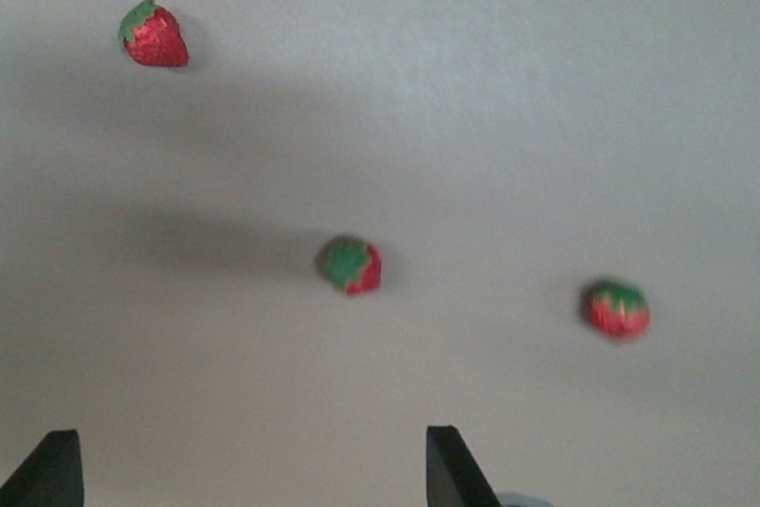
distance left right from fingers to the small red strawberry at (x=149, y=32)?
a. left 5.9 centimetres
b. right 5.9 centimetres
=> a
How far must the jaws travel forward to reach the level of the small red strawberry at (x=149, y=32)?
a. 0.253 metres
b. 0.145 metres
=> b
